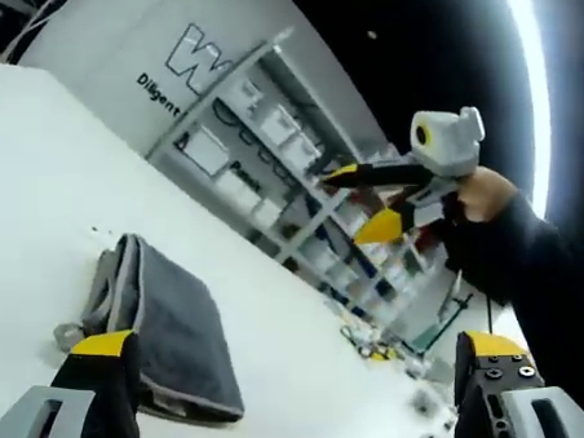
Range to the spot at pixel (80, 247) in cm? No need to be exact. Answer: 28cm
Given the spot at pixel (265, 119) and the spot at pixel (123, 411), return the one closer to the camera. Answer: the spot at pixel (123, 411)
How much farther off is the spot at pixel (226, 228) than the spot at pixel (237, 284) in cm? No need to be exact. Answer: 42cm
i need the depth for the spot at pixel (433, 333)
Answer in cm. No need to be exact. Answer: 175cm
Please tell me the depth of the spot at pixel (407, 177) as seen from the camera. Answer in cm. No need to be exact. Answer: 32cm
Estimate the true distance between the spot at pixel (80, 247) and the spot at pixel (265, 119). Answer in cm. No need to be exact. Answer: 196cm
